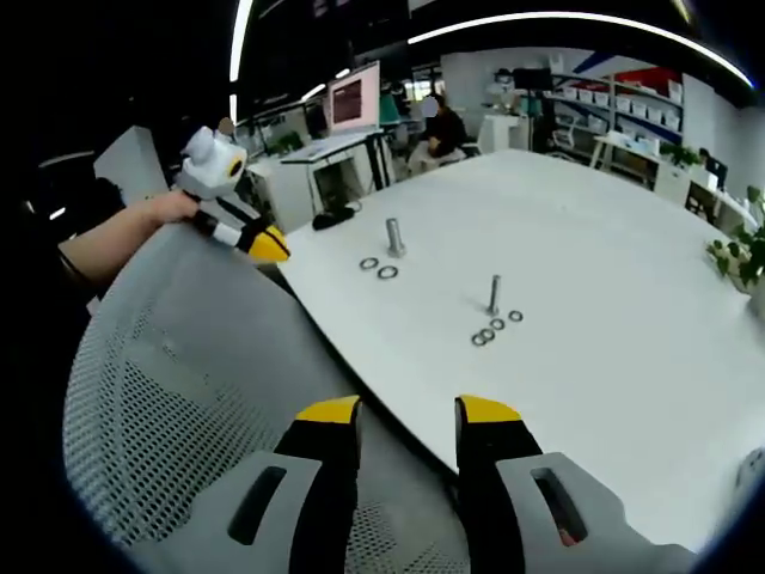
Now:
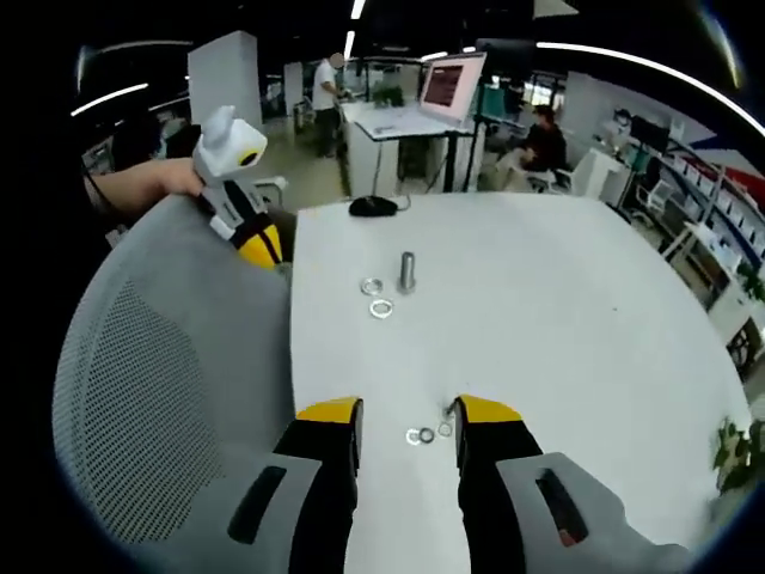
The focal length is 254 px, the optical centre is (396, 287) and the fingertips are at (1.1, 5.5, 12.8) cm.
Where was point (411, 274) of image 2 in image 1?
[399, 239]
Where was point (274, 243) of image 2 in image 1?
[279, 238]
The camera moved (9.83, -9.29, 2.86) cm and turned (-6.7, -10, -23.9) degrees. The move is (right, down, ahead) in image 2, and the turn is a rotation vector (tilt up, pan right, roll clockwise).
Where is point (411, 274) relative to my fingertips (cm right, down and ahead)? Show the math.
Same point in image 1: (399, 239)
Lens distortion: small
With the camera's turn undone = (399, 239) rotated by (6.7, 10, 23.9) degrees = (470, 222)
Disparity in x = 470 − 411 = 59 px
Pixels from centre = 470 − 396 = 74 px
Depth = (focal length × move right − pixels from centre × move ahead) ÷ disparity = (254 × 9.83 − 74 × 2.86) ÷ 59 = (2496.82 − 211.64) ÷ 59 = 2285.18 ÷ 59 = 38.7 cm
Right of the camera = (x − centre x) × depth ÷ focal length = (411 − 396) × 38.7 ÷ 254 = 2.3 cm
Down from the camera = (y − centre y) × depth ÷ focal length = (274 − 287) × 38.7 ÷ 254 = -2.0 cm
Offset = (right, down, depth) − fingertips = (2.3, -2.0, 38.7) − (1.1, 5.5, 12.8) = (1.2, -7.5, 25.9) cm
Between the fingers? no
